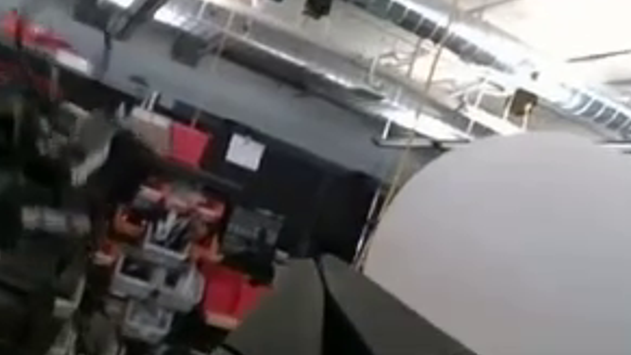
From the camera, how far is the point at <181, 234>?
About 88.4 in from the camera.

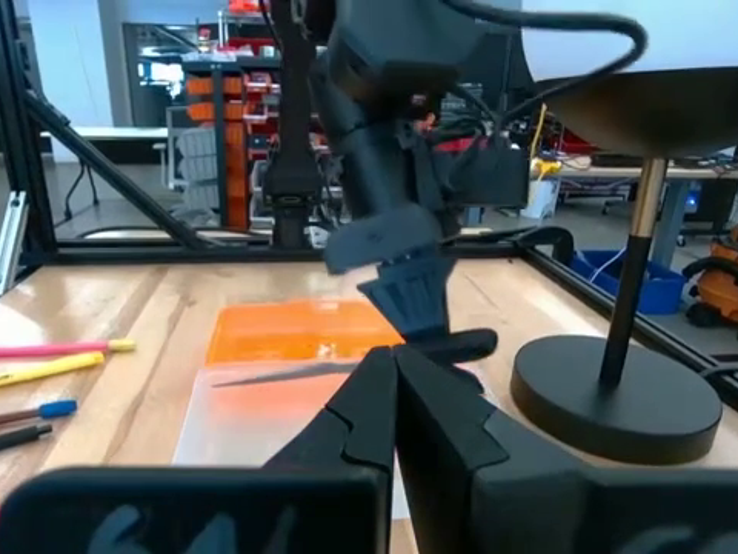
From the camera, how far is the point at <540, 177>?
About 90.9 in from the camera.

